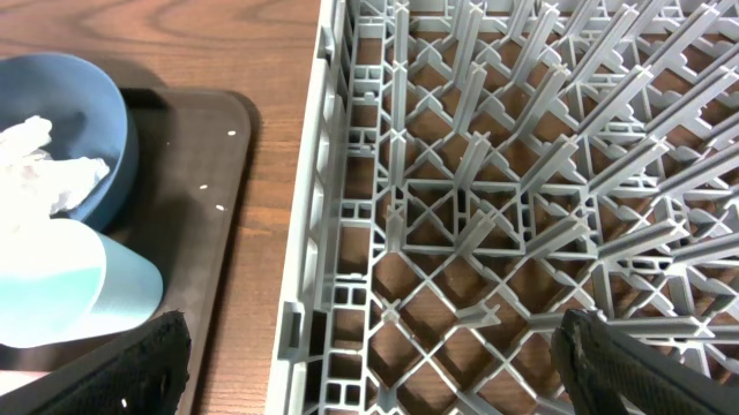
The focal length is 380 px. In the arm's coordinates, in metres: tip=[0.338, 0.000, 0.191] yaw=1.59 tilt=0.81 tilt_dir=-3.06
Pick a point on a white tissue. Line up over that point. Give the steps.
White tissue: at (47, 185)
Spot straight below the gripper: (383, 349)
Offset right in the image ≈ -0.266 m
Offset up in the image ≈ 0.121 m
Image right, in the arm's axes = (cos(yaw), sin(yaw)) = (cos(1.59), sin(1.59)) = (-0.019, 1.000)
Image up, in the arm's axes = (-sin(yaw), cos(yaw)) = (-1.000, -0.019)
Move = offset right · image right + offset up · image up = -0.266 · (-0.019, 1.000) + 0.121 · (-1.000, -0.019) = (-0.116, -0.268) m
Target = tip + move = (0.338, 0.000) + (-0.116, -0.268) = (0.222, -0.268) m
Length of the move = √((-0.116)² + (-0.268)²) = 0.292 m
Lined up before moving (within 0.02 m)? 0.292 ≥ 0.02, so no
